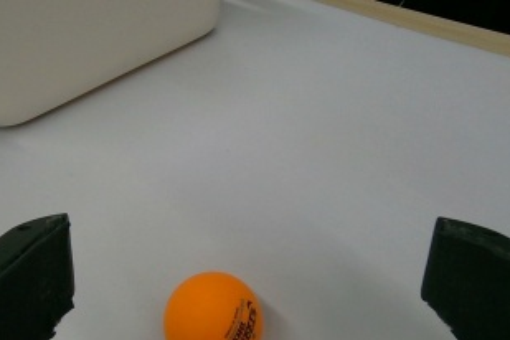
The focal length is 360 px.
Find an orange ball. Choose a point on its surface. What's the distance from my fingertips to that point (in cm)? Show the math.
Where the fingertips would meet: pixel (238, 225), depth ≈ 11.2 cm
Orange ball: pixel (212, 311), depth ≈ 13.0 cm
Ahead = object depth - fingertip depth = 13.0 - 11.2 = 1.8 cm
Right of the fingertips ≈ -0.8 cm
Down from the fingertips ≈ 3.2 cm
Distance = √(ahead² + right² + down²) = √(1.8² + (-0.8)² + 3.2²) = 3.8 cm
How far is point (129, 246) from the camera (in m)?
0.193
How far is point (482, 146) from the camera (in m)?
0.224
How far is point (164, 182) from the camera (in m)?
0.223
